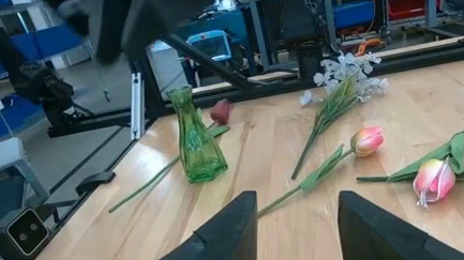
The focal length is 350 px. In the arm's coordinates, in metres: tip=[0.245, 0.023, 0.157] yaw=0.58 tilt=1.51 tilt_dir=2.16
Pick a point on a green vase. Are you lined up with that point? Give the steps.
Green vase: pixel (198, 136)
Where the gripper would land if lowered straight down: below the image
Gap right in the image: about -0.131 m
Gap up in the image: about 0.346 m
Image right, in the arm's axes = (cos(yaw), sin(yaw)) = (cos(0.58), sin(0.58)) = (0.836, 0.548)
Image up, in the arm's axes = (-sin(yaw), cos(yaw)) = (-0.548, 0.836)
Move = gap right * image right + gap up * image up = -0.131 * (0.836, 0.548) + 0.346 * (-0.548, 0.836) = (-0.299, 0.217) m
Target = tip + move = (0.245, 0.023) + (-0.299, 0.217) = (-0.054, 0.240) m
Length of the move = sqrt((-0.299)^2 + 0.217^2) = 0.369 m
Lined up (within 0.02 m)? 0.369 >= 0.02, so no
